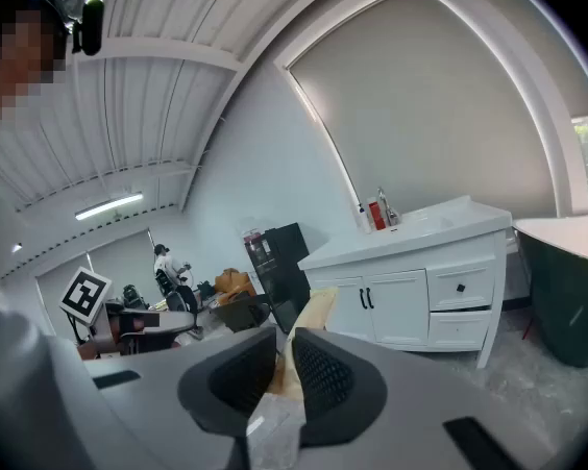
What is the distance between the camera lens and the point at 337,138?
4.009ft

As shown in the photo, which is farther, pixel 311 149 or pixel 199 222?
pixel 199 222

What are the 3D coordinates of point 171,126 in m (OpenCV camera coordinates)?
(-1.608, -1.484, 1.560)

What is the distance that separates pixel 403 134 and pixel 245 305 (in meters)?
1.750

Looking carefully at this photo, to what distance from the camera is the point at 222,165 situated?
204.7 centimetres

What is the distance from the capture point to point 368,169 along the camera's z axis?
1.144 meters

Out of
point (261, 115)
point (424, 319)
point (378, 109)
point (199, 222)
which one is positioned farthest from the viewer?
point (199, 222)

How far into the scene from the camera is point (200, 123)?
178.4 centimetres

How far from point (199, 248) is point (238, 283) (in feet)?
6.459

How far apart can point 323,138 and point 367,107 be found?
429 mm

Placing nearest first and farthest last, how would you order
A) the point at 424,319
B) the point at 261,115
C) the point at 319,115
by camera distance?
the point at 424,319, the point at 319,115, the point at 261,115

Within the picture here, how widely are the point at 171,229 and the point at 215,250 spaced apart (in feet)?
5.044

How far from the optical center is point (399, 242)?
1.926 ft

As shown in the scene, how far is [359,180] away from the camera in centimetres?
121.6

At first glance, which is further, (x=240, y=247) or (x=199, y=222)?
(x=199, y=222)

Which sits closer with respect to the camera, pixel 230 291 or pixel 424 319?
pixel 424 319

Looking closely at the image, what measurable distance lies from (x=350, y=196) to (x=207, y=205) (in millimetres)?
2475

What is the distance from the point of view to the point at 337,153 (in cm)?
125.5

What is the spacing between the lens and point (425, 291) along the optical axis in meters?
0.555

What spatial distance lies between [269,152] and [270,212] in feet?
2.035

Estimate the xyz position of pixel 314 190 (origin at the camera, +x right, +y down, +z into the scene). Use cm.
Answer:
(17.3, -38.3, 132.3)

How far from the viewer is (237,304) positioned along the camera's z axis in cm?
111.7

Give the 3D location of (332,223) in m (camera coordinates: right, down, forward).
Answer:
(0.319, -0.097, 1.305)
